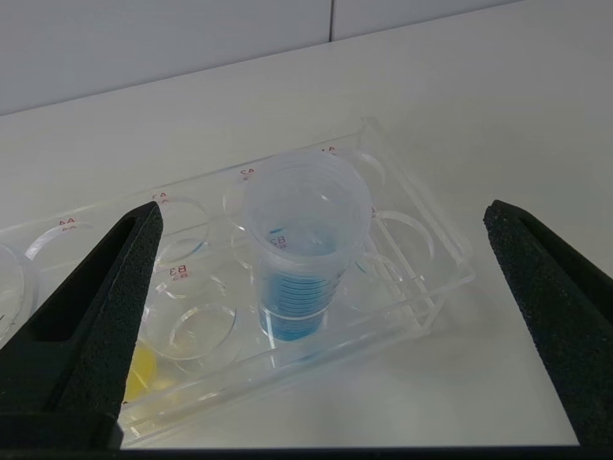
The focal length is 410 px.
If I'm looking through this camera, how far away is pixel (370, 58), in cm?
The camera is 35.5 centimetres from pixel (370, 58).
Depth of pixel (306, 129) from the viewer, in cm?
I'd estimate 30.2 centimetres.
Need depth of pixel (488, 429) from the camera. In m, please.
Close to 0.188 metres.
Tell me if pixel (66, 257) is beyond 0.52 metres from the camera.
no
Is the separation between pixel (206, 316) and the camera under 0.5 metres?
yes
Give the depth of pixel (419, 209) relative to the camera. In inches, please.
Pixel (419, 209) sits about 10.3 inches away.
